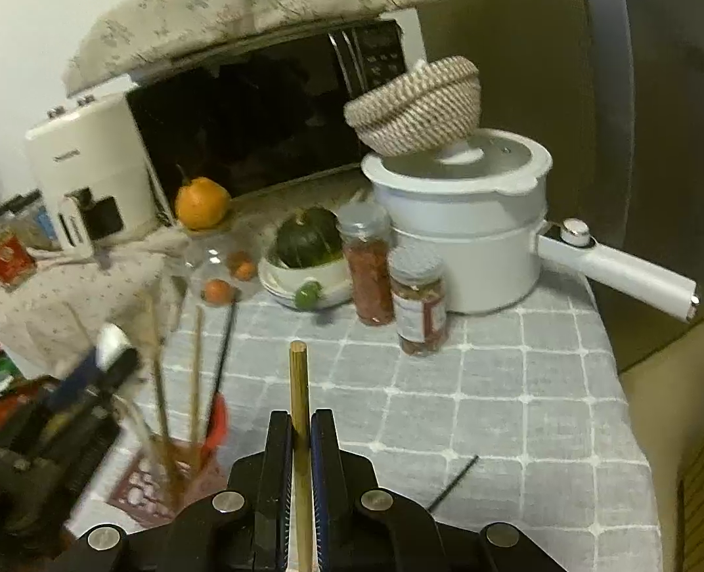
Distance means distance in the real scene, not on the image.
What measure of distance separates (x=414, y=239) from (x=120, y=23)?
51.3 cm

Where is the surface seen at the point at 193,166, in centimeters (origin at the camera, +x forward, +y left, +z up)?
(58.8, 24.6, 19.4)

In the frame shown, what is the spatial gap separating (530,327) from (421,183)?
0.706ft

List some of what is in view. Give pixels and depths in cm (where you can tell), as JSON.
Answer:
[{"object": "grey checked cloth", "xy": [530, 383], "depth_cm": 39.1}, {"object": "thin round wooden chopstick", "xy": [299, 402]}]

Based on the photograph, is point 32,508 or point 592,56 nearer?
point 32,508

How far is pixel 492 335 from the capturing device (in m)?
0.456

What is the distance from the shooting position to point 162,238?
26.56 inches

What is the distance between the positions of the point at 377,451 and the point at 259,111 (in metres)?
0.505

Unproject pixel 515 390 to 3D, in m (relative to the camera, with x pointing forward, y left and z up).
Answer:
(0.388, -0.172, -0.105)

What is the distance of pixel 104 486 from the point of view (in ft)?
1.149

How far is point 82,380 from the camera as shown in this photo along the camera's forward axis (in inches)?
8.75

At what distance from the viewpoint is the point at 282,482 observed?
0.277ft

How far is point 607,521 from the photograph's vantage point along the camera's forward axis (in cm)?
24.9

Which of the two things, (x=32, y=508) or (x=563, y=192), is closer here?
(x=32, y=508)

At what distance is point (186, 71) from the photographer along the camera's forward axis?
0.509 metres

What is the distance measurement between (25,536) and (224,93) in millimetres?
598

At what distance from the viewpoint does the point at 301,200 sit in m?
0.683

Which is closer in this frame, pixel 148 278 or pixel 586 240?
pixel 586 240
